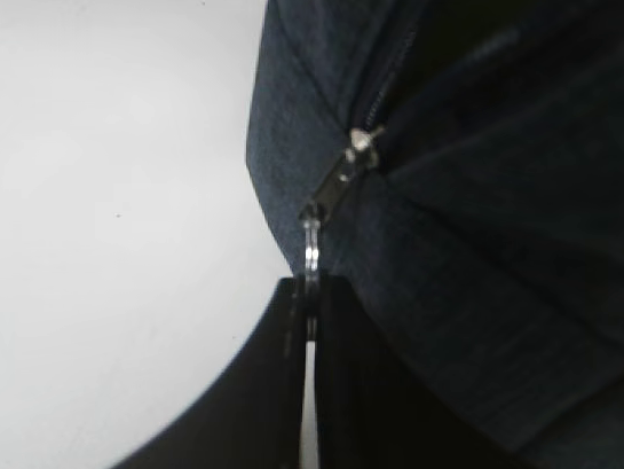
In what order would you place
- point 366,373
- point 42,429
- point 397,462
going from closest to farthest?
point 397,462 → point 366,373 → point 42,429

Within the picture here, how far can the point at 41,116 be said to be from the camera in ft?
0.746

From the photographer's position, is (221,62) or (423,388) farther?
(221,62)

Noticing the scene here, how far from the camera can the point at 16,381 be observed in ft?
0.555

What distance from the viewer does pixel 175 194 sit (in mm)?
209

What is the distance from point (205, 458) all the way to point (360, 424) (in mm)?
19

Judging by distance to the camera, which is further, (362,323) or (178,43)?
(178,43)

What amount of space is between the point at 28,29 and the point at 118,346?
168 mm

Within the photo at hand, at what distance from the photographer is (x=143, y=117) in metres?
0.229

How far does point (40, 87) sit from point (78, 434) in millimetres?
147

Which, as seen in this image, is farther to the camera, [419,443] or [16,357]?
[16,357]

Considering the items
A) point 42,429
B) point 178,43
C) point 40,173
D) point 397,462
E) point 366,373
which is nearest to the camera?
point 397,462

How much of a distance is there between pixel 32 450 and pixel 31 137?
0.393ft

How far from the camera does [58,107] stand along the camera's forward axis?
231 mm

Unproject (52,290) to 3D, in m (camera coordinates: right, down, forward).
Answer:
(-0.084, 0.018, 0.185)

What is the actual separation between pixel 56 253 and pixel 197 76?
0.099 meters

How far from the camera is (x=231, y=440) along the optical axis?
66 millimetres

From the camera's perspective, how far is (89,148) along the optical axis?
8.62 inches

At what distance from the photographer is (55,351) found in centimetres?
17.5

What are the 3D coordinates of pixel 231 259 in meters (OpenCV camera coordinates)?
(-0.028, 0.009, 0.195)

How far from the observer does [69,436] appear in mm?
161

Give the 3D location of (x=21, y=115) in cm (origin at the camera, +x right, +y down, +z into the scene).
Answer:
(-11.7, -4.8, 22.7)

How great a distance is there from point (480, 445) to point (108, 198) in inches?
6.82
